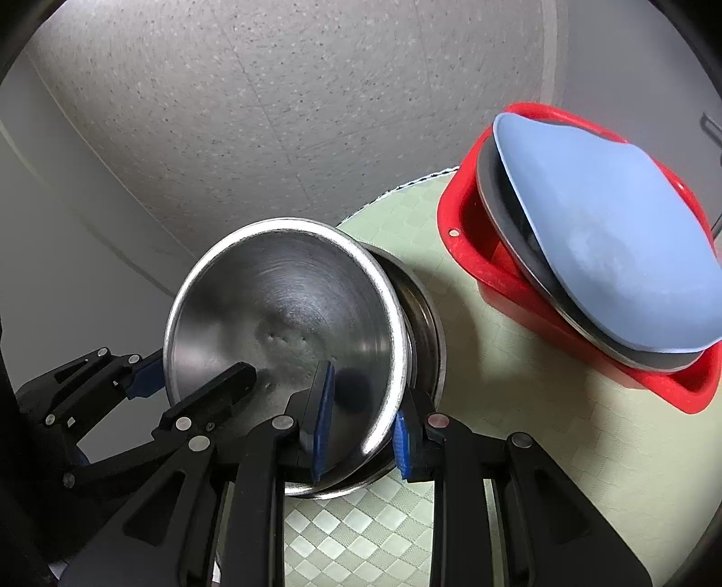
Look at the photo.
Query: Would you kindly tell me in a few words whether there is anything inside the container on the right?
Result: Yes, there is.
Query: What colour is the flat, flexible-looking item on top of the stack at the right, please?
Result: The flat item on top of the stack is light blue.
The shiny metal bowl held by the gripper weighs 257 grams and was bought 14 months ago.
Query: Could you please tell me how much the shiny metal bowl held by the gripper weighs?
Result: The shiny metal bowl held by the gripper weighs 257 grams.
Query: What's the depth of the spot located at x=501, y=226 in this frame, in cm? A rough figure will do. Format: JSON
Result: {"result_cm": 11}
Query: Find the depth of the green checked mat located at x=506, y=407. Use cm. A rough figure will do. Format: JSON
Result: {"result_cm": 15}
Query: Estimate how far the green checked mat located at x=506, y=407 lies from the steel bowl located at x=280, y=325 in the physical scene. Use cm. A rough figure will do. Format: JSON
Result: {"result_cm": 15}
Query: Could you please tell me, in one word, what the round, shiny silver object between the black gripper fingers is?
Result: Bowl
